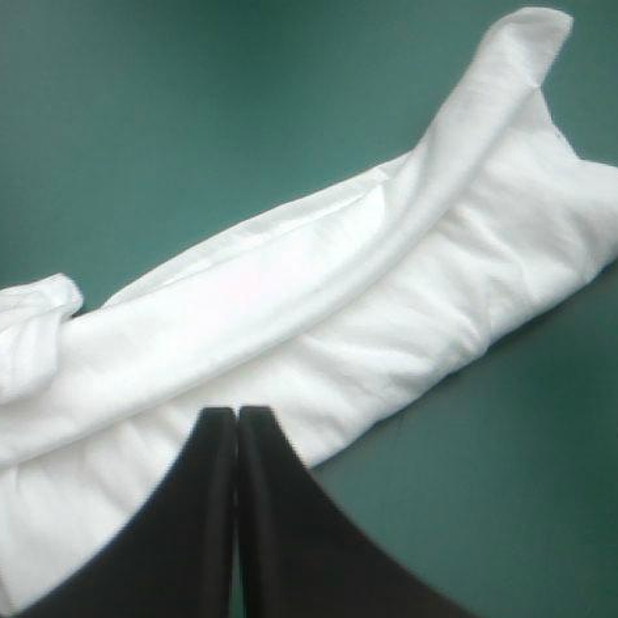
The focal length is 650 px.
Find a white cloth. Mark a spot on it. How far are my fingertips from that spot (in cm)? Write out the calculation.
Where the fingertips would meet: pixel (242, 452), depth ≈ 12.0 cm
White cloth: pixel (331, 307), depth ≈ 35.7 cm
Forward = object depth - fingertip depth = 35.7 - 12.0 = 23.7 cm
Right of the fingertips ≈ 5.2 cm
Down from the fingertips ≈ -1.8 cm
Distance = √(forward² + right² + down²) = √(23.7² + 5.2² + (-1.8)²) = 24.3 cm
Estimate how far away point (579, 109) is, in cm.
42.0
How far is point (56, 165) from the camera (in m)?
0.403
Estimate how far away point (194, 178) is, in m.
0.398
